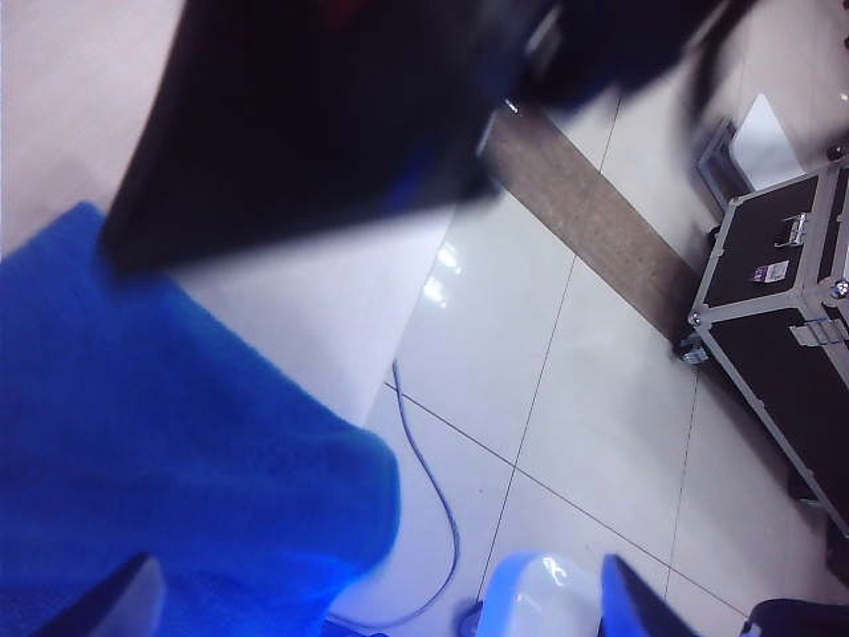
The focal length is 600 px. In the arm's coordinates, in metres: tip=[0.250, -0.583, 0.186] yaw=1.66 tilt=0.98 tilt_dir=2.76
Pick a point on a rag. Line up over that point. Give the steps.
Rag: at (171, 450)
Going straight down, the gripper lands at: (190, 540)
Offset right in the picture ≈ -0.010 m
Offset up in the picture ≈ 0.027 m
Picture right, in the arm's axes = (cos(yaw), sin(yaw)) = (cos(1.66), sin(1.66)) = (-0.089, 0.996)
Picture up, in the arm's axes = (-sin(yaw), cos(yaw)) = (-0.996, -0.089)
Move = offset right * picture right + offset up * picture up = -0.010 * (-0.089, 0.996) + 0.027 * (-0.996, -0.089) = (-0.026, -0.012) m
Target = tip + move = (0.250, -0.583) + (-0.026, -0.012) = (0.224, -0.595) m
Length of the move = sqrt((-0.026)^2 + (-0.012)^2) = 0.029 m
Already lined up (within 0.02 m)? 0.029 >= 0.02, so no
